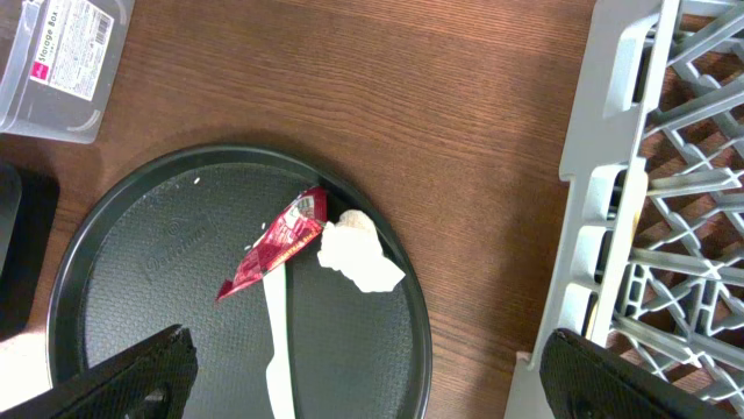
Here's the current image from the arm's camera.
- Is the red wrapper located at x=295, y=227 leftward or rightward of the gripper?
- left
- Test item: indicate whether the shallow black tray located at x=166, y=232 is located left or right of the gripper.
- left
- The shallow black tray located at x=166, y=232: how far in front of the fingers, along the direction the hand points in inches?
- 9.9 inches
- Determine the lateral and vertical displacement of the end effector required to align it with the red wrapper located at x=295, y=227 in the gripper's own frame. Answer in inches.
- left 2.4 inches, then down 2.8 inches
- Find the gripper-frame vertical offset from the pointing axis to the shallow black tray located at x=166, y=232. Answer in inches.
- down 4.0 inches
